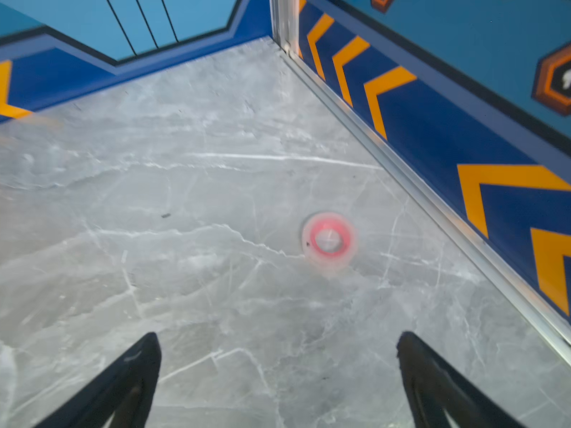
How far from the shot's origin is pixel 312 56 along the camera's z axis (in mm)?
417

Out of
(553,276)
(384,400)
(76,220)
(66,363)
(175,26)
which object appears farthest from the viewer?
(175,26)

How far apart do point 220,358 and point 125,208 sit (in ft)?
0.59

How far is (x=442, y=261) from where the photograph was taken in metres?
0.21

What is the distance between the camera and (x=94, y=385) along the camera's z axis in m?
0.07

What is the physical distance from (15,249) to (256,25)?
1.523ft

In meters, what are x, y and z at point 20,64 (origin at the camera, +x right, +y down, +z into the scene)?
(-0.376, -0.199, 0.327)

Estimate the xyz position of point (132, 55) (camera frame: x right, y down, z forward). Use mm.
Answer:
(-250, -243, 380)

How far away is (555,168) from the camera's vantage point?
0.19 m

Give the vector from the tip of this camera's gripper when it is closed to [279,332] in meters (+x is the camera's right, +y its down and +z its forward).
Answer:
(-0.002, 0.038, 0.094)

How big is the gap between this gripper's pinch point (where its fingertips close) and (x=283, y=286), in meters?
0.11

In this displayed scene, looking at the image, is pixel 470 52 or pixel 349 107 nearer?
pixel 470 52

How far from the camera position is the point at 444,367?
74mm

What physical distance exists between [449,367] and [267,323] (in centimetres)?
14.0

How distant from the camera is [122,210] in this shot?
0.26 metres

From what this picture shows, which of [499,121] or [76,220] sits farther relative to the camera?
[76,220]

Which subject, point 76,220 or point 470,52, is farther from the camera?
point 76,220

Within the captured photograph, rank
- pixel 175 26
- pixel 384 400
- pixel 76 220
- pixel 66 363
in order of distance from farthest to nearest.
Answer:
pixel 175 26
pixel 76 220
pixel 66 363
pixel 384 400

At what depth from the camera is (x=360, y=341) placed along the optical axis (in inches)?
7.17

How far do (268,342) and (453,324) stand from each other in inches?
5.48

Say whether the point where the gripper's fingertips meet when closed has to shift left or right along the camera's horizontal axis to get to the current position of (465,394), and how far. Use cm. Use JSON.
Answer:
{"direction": "right", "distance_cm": 5.0}

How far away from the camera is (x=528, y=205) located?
21.3 cm

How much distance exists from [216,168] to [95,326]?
176 mm

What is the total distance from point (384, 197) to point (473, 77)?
12.1 centimetres

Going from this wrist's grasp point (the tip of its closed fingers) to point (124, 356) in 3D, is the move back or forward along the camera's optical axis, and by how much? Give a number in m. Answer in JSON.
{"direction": "back", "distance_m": 0.017}

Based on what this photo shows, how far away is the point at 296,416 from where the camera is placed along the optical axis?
164 millimetres

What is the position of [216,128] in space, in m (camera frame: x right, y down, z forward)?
(-0.090, -0.105, 0.309)
